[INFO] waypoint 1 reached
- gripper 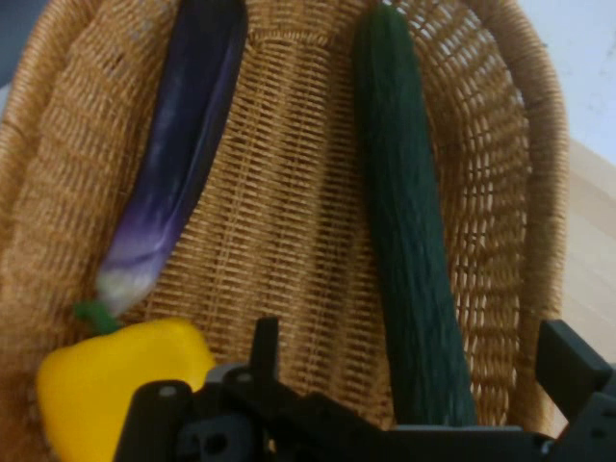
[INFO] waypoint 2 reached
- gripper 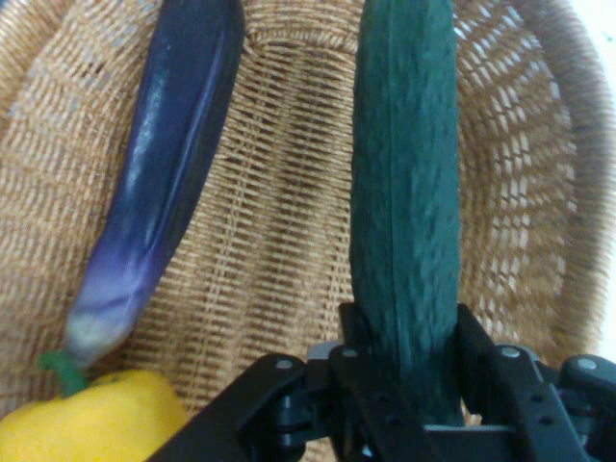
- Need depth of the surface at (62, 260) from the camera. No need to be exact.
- 284 millimeters
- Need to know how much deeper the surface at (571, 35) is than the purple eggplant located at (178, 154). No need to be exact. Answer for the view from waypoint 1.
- 85 millimeters
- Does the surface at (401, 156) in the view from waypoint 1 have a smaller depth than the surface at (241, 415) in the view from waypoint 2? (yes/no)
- no
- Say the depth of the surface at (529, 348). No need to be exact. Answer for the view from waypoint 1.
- 270 millimeters
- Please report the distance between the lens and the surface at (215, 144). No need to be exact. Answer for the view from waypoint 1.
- 322 millimeters
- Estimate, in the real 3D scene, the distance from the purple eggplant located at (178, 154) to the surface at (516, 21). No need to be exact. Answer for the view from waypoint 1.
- 188 millimeters
